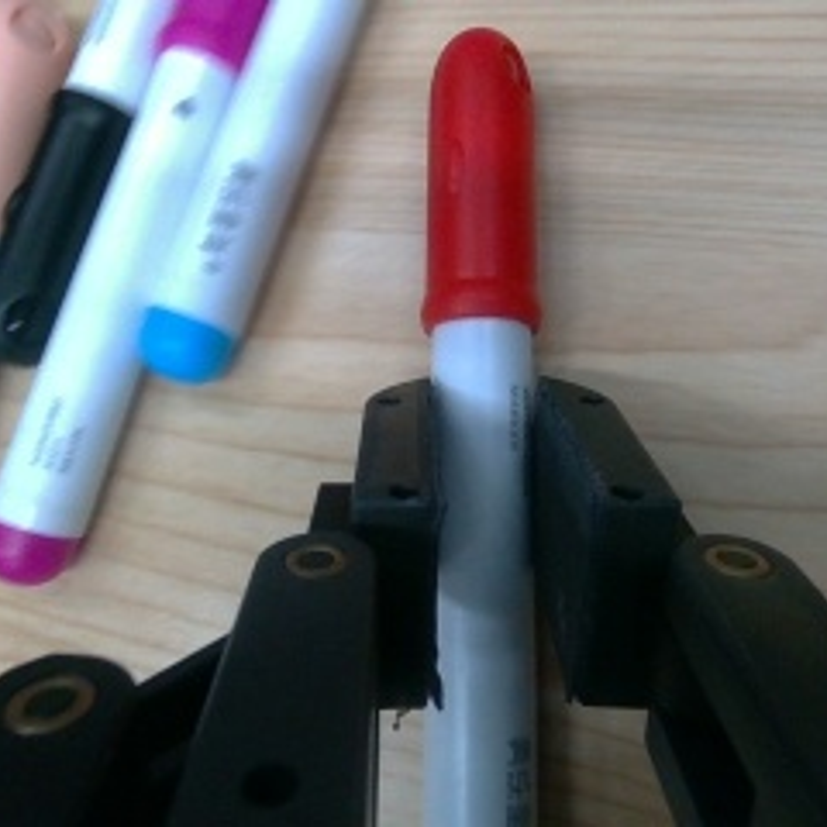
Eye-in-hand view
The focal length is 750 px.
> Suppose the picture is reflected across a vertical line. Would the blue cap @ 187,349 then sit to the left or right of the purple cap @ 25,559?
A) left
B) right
A
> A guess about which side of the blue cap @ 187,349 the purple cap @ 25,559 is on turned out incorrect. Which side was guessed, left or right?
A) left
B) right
B
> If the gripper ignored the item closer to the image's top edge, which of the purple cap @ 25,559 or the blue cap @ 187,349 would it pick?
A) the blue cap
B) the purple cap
B
